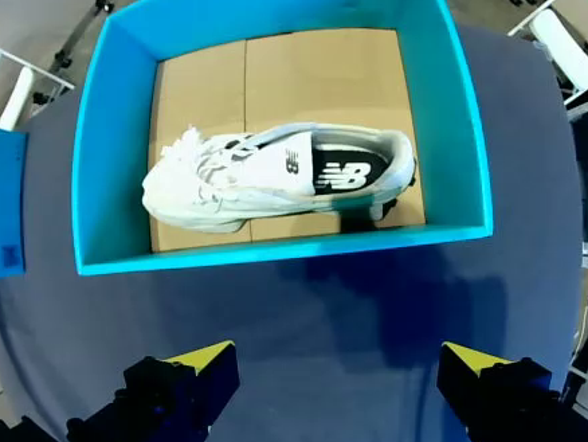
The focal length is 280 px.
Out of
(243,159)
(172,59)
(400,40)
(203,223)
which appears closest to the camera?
(243,159)

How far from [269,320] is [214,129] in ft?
0.82

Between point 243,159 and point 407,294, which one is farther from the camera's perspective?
point 407,294

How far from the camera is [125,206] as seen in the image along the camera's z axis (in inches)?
11.90

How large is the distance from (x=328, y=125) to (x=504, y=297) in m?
0.33

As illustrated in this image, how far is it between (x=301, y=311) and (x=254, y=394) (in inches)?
5.73

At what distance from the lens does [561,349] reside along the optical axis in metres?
0.28

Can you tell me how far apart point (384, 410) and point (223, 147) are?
0.39m

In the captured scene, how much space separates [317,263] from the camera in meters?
0.33

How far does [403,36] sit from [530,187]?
281 mm

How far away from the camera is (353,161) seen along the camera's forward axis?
0.921ft

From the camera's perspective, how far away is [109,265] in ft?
0.68

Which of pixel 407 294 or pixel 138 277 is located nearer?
pixel 407 294

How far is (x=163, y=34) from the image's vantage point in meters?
0.29

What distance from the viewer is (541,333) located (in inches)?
11.52

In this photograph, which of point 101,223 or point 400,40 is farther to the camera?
point 400,40

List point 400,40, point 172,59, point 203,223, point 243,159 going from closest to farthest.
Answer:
1. point 243,159
2. point 203,223
3. point 400,40
4. point 172,59

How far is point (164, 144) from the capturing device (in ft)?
1.15

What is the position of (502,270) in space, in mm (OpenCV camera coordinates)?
(283, 64, 305)

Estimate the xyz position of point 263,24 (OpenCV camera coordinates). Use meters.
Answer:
(-0.051, -0.263, 0.314)

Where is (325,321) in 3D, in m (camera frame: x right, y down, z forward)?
(0.037, 0.123, 0.329)

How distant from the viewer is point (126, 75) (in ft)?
0.94

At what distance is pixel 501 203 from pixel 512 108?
0.16 meters
